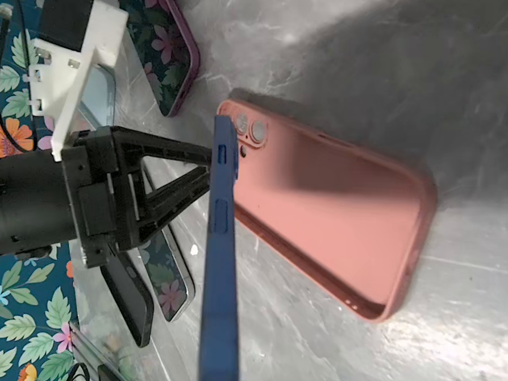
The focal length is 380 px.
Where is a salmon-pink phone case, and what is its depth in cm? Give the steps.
Position in the image: (331, 202)
Edges: (288, 261), (336, 139)
Apparent span = √((336 − 288)² + (261 − 139)²) = 131 px
True span ≈ 7.5 cm
Depth = focal length × true span ÷ apparent span = 380 × 7.5 ÷ 131 = 21.8 cm
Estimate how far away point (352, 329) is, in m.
0.208
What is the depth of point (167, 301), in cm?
37.9
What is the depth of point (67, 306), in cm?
82.1
